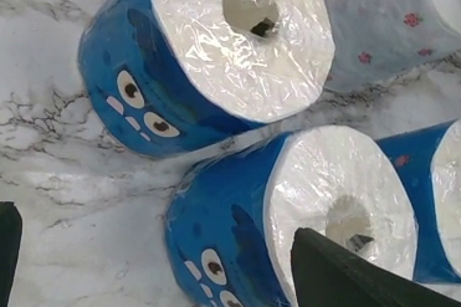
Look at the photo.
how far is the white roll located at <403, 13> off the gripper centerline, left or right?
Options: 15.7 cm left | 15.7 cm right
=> 15.7 cm right
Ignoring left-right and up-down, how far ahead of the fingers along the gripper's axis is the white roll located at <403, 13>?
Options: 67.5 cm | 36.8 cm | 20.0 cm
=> 20.0 cm
